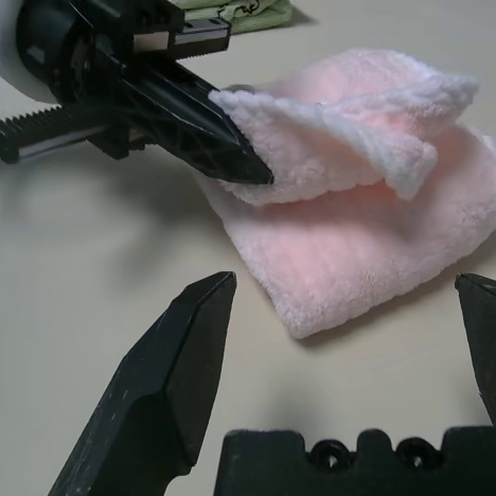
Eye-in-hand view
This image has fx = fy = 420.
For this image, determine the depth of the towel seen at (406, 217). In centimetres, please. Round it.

19 centimetres

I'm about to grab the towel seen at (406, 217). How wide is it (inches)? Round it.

5 inches

